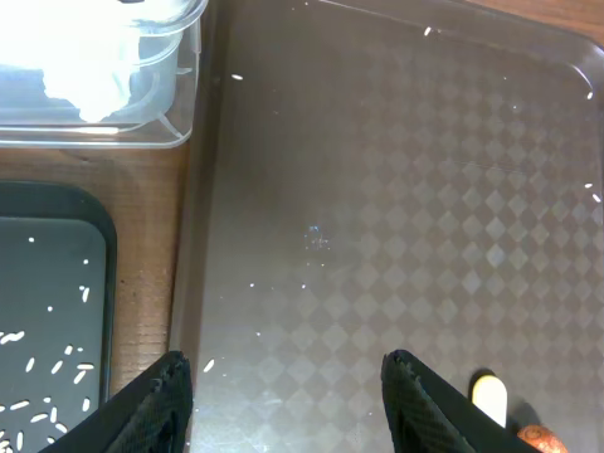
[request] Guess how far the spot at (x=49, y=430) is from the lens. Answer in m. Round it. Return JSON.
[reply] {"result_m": 0.18}
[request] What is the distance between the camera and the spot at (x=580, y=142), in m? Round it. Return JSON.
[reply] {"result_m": 0.30}
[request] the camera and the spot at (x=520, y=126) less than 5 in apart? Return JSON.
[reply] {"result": false}
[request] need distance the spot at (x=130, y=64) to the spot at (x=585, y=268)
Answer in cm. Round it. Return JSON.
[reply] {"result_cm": 31}
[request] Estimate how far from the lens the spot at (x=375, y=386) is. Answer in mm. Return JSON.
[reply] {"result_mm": 231}
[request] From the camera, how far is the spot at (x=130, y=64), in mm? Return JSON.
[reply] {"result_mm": 193}
